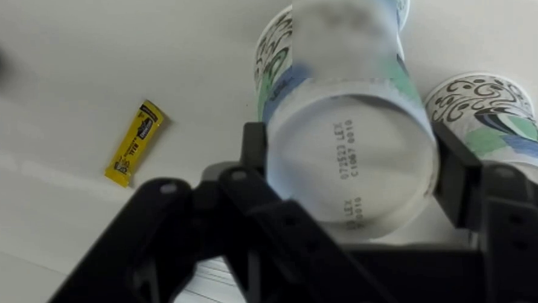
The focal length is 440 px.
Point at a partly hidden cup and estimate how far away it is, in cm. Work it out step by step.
Location: (351, 143)
Edges: (265, 122), (418, 94)
Span in pixels = √((418 - 265)² + (122 - 94)²) = 156 px
Physical span ≈ 5.4 cm
Depth = focal length · physical span / span in pixels = 440 · 5.4 / 156 = 15.2 cm
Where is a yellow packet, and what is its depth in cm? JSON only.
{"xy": [148, 120], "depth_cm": 43.9}
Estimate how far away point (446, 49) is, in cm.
35.3
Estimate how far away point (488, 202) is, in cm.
10.3
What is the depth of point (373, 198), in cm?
15.8
